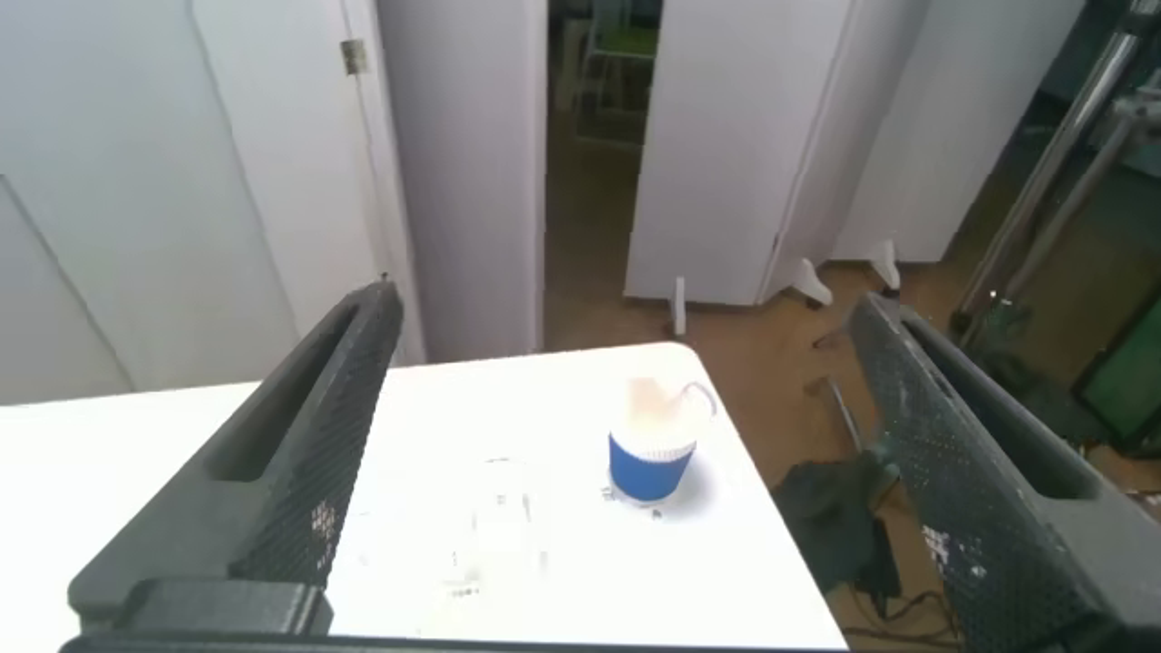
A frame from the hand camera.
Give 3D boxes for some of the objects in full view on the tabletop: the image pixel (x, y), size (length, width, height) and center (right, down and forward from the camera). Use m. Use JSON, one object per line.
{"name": "blue and white cup", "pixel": [653, 441], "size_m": [0.067, 0.066, 0.086], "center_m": [0.061, 0.099, 0.469]}
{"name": "clear plastic object", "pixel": [496, 570], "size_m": [0.125, 0.070, 0.043], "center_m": [-0.060, 0.153, 0.428]}

